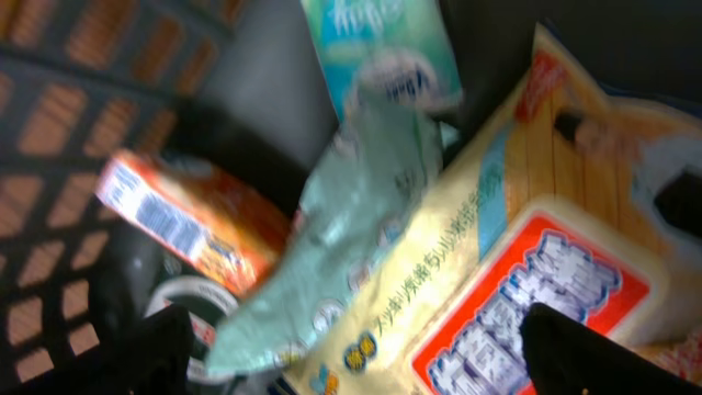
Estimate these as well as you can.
the pale green packet @ (378, 37) lateral position vs fingertips ... right 11 millimetres
TCP aim correction toward the orange packet @ (199, 210) ... left 57 millimetres and up 10 millimetres
finger-to-barcode @ (161, 218) gap ... 84 millimetres
tool tip to the orange packet @ (199, 210) along axis ... 46 millimetres
remaining fingertip advance to the pale green packet @ (378, 37) ... 87 millimetres
